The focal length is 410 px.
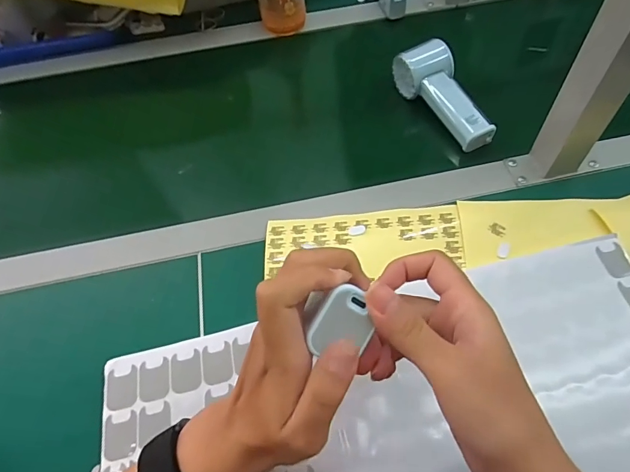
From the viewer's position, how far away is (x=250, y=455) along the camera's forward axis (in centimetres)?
23.4

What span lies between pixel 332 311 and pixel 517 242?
0.27 metres

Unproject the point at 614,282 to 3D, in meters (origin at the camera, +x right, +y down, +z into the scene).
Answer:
(0.268, 0.042, 0.350)

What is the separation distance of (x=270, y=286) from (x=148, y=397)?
0.725ft

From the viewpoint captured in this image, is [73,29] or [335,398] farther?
[73,29]

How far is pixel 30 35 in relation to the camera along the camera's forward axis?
0.64 meters

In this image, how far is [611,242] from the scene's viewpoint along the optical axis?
0.37 metres

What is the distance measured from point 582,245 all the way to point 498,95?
1.611 feet

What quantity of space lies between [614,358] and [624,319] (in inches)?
1.45

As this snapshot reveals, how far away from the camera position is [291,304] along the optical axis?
0.654 ft

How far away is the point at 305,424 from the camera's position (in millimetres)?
205

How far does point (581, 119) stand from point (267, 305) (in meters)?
0.34

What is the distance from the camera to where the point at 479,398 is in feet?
0.60

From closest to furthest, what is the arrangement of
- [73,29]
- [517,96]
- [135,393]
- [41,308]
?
1. [135,393]
2. [41,308]
3. [73,29]
4. [517,96]

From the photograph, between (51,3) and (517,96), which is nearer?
(51,3)

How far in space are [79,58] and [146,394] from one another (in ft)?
1.76

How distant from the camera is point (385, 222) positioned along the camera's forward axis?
424 millimetres

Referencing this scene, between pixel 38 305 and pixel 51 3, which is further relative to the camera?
pixel 51 3

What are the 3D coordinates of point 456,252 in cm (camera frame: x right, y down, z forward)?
(14.1, 1.7, 40.0)

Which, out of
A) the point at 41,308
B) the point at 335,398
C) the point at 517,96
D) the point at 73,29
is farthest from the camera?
the point at 517,96

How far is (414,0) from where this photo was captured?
24.36 inches

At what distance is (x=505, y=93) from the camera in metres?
0.75

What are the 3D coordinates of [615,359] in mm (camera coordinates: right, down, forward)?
(248, 102, 321)
